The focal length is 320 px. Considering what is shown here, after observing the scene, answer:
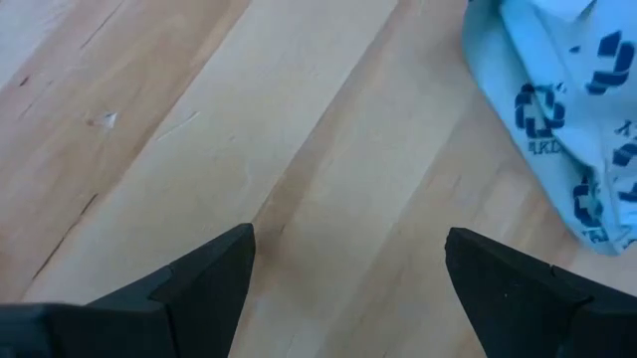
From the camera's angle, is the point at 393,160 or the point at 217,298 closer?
the point at 217,298

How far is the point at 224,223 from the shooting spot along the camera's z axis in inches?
4.44

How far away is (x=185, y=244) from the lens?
110 millimetres

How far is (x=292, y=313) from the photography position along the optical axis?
0.117 m

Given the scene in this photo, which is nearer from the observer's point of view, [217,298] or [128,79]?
[217,298]

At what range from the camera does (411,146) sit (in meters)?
0.126

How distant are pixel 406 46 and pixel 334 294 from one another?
0.100 meters

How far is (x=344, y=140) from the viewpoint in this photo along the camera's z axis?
0.398 feet

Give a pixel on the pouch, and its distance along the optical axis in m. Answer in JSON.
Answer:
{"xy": [557, 109], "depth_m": 0.122}

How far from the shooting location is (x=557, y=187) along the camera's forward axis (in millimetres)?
133

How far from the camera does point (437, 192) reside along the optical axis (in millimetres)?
128

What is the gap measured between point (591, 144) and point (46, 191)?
192 millimetres

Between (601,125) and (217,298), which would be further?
(601,125)

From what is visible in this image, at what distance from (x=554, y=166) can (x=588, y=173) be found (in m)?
0.011

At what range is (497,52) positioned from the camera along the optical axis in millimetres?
129

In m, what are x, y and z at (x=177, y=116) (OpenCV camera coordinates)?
(-0.049, -0.022, 0.110)

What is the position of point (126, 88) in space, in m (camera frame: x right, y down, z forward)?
(-0.065, -0.032, 0.108)

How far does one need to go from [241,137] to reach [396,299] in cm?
8.5
